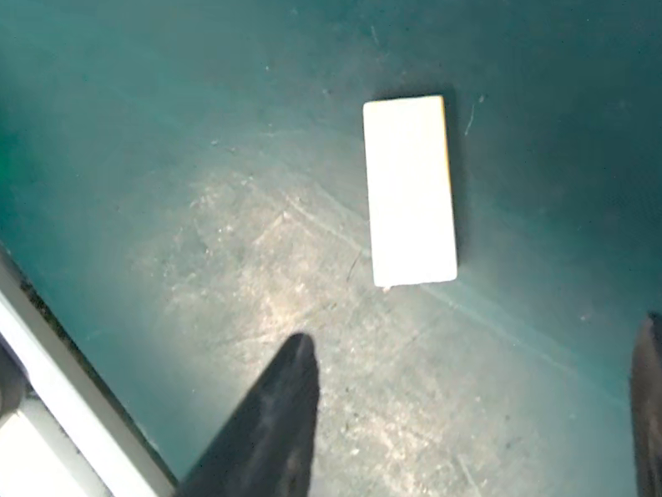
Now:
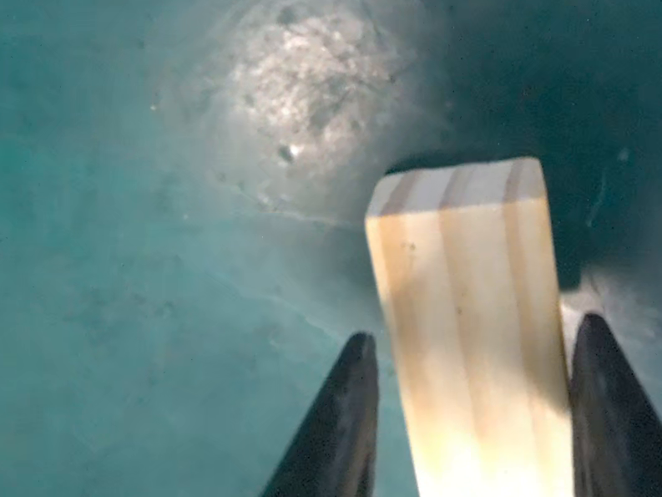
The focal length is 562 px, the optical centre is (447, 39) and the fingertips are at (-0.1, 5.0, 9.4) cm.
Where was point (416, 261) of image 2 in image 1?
[381, 127]
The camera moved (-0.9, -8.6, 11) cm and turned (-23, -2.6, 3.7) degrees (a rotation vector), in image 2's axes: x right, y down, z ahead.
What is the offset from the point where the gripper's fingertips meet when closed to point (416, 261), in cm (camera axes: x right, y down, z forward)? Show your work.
Match in image 1: (381, 127)
Lens distortion: small
With the camera's turn undone = (381, 127) rotated by (23, 2.6, -3.7) degrees = (405, -99)
Disparity in y = -99 − 261 = -360 px
Pixels from centre = -99 − 39 = -138 px
Depth = (focal length × move down − pixels from centre × move ahead) / disparity = (562 × (-8.6) − (-138) × 11) / (-360) = (-4833.2 − (-1518)) / (-360) = -3315.2 / (-360) = 9.2 cm
Right of the camera ≈ -0.5 cm
Down from the camera ≈ 3.4 cm
Offset = (right, down, depth) − fingertips = (-0.5, 3.4, 9.2) − (-0.1, 5.0, 9.4) = (-0.4, -1.6, -0.2) cm
Between the fingers? maybe
